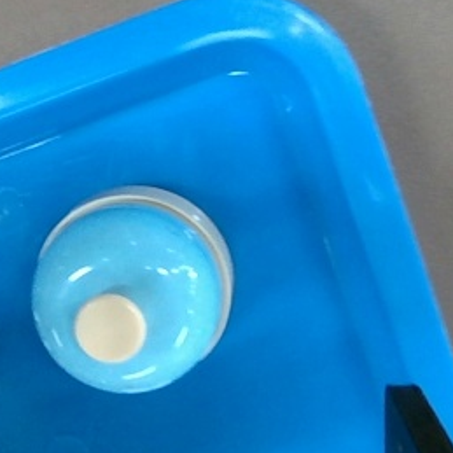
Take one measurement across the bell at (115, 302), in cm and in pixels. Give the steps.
True size ≈ 6.2 cm
Edge pixels: (51, 354), (214, 224)
Size in the image = √((214 - 51)² + (354 - 224)²) = 208 px
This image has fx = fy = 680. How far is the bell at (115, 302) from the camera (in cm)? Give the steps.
Depth = focal length × true size / size in the image = 680 × 6.2 / 208 = 20.3 cm
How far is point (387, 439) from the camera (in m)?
0.147
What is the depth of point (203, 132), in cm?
22.1
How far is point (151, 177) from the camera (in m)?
0.225
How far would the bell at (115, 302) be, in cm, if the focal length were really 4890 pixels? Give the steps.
Depth = focal length × true size / size in the image = 4890 × 6.2 / 208 = 145.8 cm
